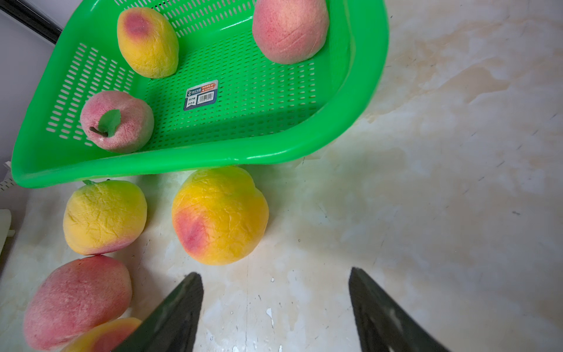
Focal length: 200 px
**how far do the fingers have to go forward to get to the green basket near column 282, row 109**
16.8 centimetres

